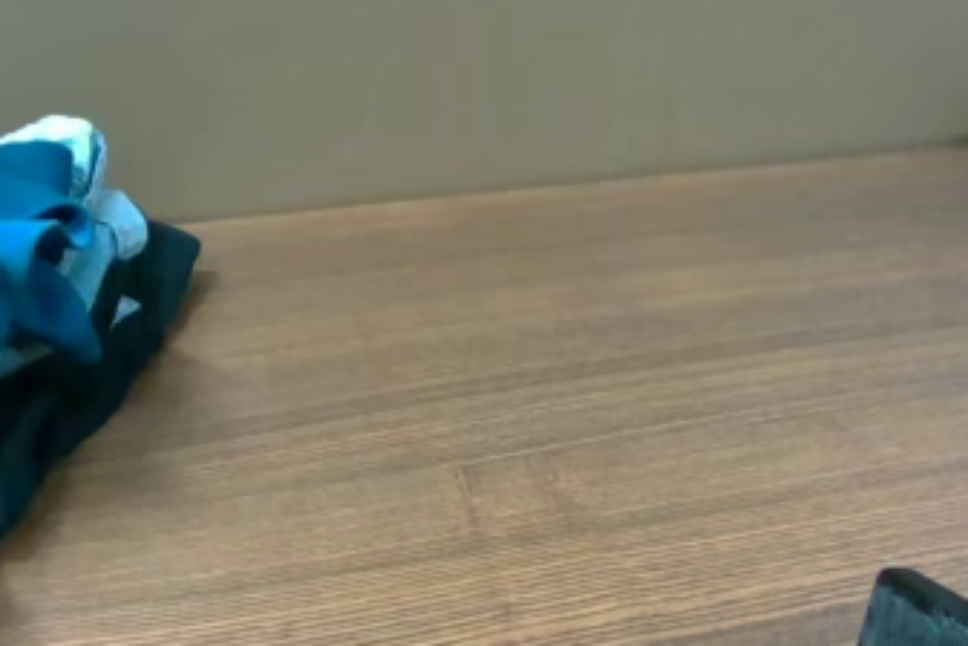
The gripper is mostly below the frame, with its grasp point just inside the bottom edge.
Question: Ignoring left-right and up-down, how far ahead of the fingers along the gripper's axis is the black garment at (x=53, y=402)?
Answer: 0.264 m

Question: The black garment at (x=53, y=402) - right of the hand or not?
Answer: No

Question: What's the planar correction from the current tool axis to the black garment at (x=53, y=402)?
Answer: Left 0.155 m and down 0.148 m

